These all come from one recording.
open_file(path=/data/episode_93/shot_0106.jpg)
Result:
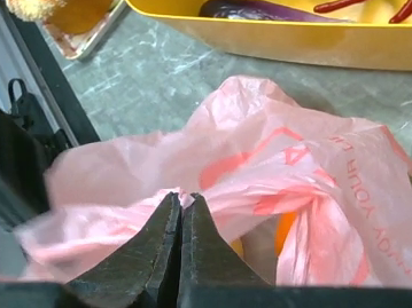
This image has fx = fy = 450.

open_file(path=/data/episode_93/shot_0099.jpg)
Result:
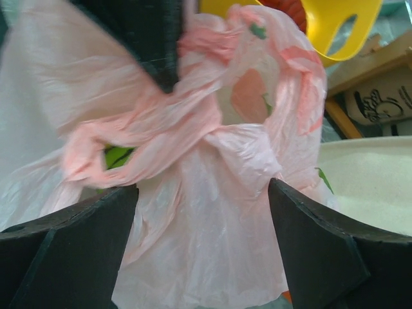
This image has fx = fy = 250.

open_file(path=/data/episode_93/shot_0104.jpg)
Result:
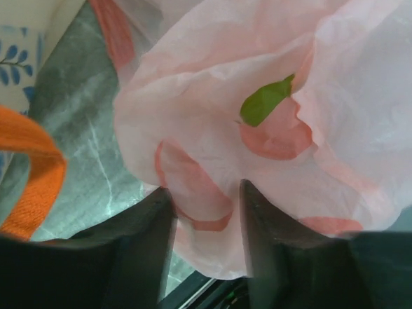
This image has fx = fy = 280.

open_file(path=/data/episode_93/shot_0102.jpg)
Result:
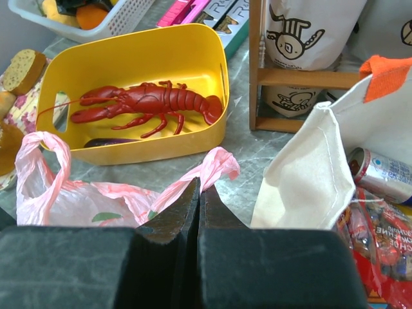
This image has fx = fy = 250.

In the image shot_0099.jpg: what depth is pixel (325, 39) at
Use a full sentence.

The distance between the camera and pixel (325, 39) comes out to 38.8 centimetres.

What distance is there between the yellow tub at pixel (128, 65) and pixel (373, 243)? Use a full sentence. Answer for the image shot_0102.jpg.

The straight-line distance between the yellow tub at pixel (128, 65) and pixel (373, 243) is 48.3 centimetres.

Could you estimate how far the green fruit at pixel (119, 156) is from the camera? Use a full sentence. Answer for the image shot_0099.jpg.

The distance from the camera to the green fruit at pixel (119, 156) is 13.7 centimetres.

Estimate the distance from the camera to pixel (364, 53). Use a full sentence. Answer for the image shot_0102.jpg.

Pixel (364, 53) lies at roughly 29.4 centimetres from the camera.

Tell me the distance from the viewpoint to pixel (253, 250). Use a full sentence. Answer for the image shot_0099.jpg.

Along the camera's viewing axis, pixel (253, 250) is 15.3 centimetres out.

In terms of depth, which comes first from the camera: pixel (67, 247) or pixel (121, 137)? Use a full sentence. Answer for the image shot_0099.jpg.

Between pixel (67, 247) and pixel (121, 137), the one closer to the camera is pixel (67, 247).

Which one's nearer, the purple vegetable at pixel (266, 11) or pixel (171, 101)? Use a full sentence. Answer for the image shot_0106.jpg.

Out of the purple vegetable at pixel (266, 11) and pixel (171, 101), closest to the camera is the purple vegetable at pixel (266, 11).

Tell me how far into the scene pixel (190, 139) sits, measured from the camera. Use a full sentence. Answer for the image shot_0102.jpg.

The photo places pixel (190, 139) at a depth of 38.8 centimetres.

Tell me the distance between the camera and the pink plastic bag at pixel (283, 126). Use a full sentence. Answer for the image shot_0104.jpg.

The camera depth at the pink plastic bag at pixel (283, 126) is 17.5 centimetres.

